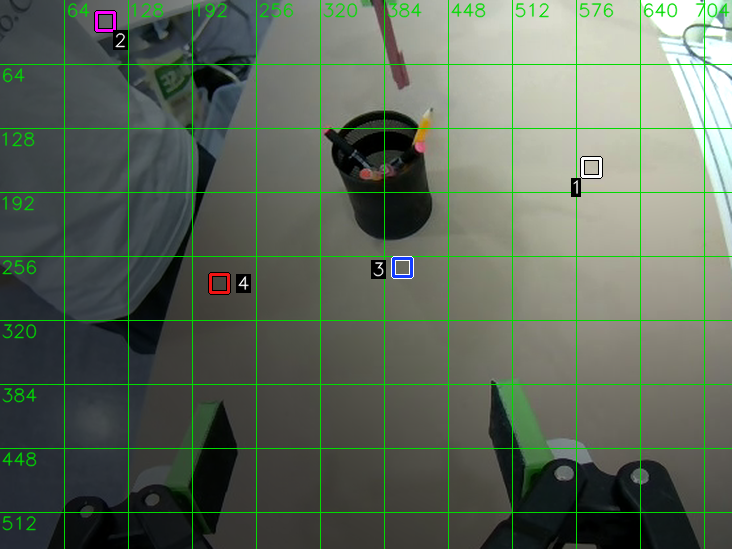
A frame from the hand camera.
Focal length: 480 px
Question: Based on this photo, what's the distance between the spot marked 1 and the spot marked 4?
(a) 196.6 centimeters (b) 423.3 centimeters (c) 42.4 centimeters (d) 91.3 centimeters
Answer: c

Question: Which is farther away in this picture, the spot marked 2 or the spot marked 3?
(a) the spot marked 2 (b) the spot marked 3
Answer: a

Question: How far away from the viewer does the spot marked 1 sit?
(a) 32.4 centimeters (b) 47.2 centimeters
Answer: b

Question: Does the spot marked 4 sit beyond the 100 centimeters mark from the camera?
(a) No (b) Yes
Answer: a

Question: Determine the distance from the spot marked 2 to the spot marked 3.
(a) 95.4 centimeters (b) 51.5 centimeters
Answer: a

